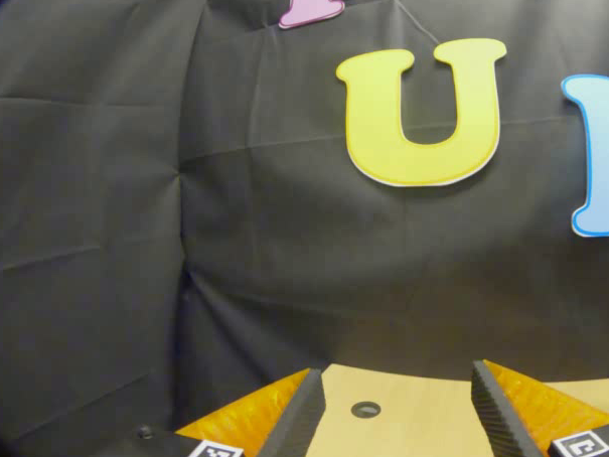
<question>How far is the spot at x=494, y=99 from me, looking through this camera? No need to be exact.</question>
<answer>It's 0.48 m away.</answer>
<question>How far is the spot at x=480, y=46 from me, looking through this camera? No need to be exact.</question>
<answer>It's 0.48 m away.</answer>
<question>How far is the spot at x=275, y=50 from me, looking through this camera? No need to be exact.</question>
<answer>It's 0.73 m away.</answer>
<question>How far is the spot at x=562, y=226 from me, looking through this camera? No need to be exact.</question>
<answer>It's 0.43 m away.</answer>
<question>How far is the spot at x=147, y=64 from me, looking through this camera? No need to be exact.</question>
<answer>It's 0.76 m away.</answer>
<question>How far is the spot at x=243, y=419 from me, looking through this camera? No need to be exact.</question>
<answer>It's 0.10 m away.</answer>
